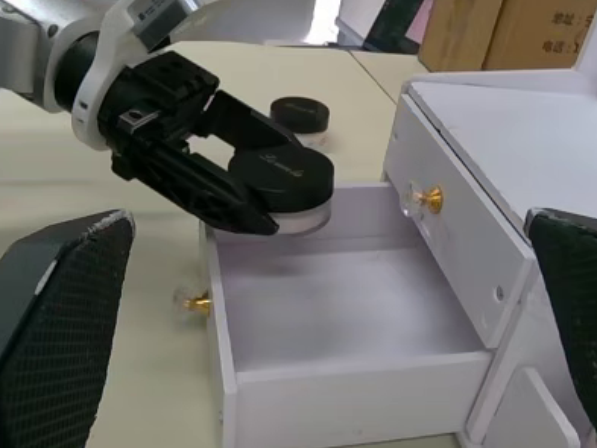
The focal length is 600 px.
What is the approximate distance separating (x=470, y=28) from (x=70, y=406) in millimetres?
663

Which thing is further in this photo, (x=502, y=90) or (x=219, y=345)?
(x=502, y=90)

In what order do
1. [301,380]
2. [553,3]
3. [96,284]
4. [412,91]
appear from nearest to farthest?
[96,284], [301,380], [412,91], [553,3]

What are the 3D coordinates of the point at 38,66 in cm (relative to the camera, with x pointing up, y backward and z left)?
(8.2, -30.1, 13.5)

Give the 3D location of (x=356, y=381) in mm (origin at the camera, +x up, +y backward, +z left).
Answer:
(-65, -256, -24)

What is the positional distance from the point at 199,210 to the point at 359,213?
0.117 m

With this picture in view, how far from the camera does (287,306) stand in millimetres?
342

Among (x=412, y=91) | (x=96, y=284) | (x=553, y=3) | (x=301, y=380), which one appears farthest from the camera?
(x=553, y=3)

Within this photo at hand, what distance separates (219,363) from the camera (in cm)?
25.1

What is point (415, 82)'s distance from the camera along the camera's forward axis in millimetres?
340

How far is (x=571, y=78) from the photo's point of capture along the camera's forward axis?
362 mm

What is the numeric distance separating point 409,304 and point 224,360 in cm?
14.2

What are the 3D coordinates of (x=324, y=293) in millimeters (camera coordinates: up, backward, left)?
(-40, -353, -16)

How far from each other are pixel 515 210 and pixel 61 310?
0.199 metres

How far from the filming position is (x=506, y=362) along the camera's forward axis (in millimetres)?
253

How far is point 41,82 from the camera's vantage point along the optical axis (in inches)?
12.01

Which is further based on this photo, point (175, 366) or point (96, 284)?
point (175, 366)

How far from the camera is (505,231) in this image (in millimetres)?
240

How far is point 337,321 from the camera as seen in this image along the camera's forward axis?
0.337m

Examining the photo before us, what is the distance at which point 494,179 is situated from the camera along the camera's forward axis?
0.834 ft

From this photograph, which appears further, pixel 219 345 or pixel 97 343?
pixel 219 345

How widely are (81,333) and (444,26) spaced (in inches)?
27.71

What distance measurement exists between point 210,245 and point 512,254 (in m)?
0.141
